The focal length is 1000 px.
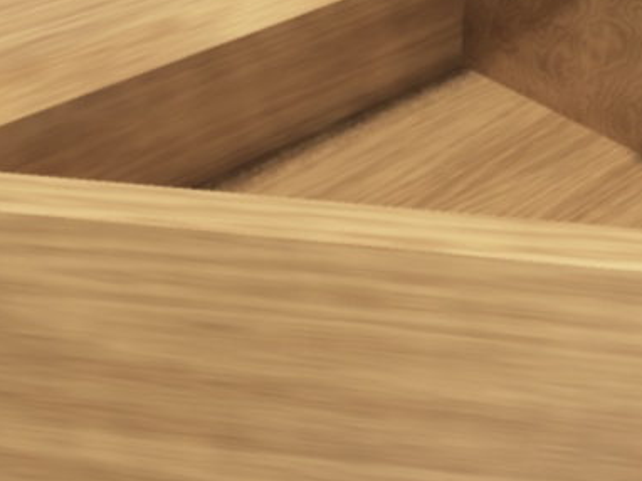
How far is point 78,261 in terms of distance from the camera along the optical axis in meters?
0.232

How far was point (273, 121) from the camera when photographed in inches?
27.32

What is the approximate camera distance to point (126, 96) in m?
0.603

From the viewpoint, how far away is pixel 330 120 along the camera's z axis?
73.1 cm

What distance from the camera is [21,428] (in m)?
0.273

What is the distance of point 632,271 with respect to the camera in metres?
0.206

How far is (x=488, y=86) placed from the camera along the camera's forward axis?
771mm

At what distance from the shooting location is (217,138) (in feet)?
2.191
